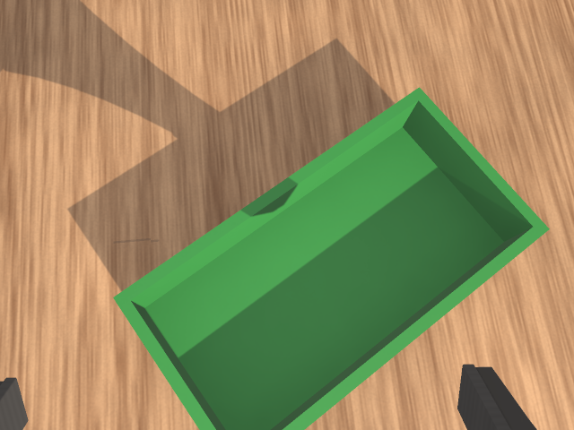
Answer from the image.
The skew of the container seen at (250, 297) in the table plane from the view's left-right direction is 37°.
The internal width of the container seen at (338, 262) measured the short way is 0.050 metres.
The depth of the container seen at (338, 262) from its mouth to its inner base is 0.018 metres.
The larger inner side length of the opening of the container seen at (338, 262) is 0.104 metres.
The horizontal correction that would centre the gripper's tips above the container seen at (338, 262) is 0.042 metres.
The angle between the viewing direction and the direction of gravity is 17°.
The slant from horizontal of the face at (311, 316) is 0°.
